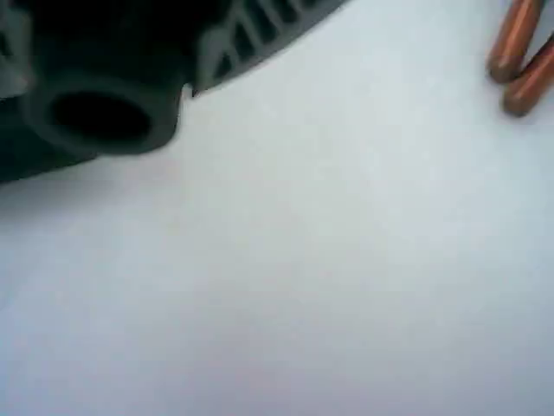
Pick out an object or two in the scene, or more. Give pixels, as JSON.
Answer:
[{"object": "black sleeve", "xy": [99, 115]}]

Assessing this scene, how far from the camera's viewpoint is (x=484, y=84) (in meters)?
0.195
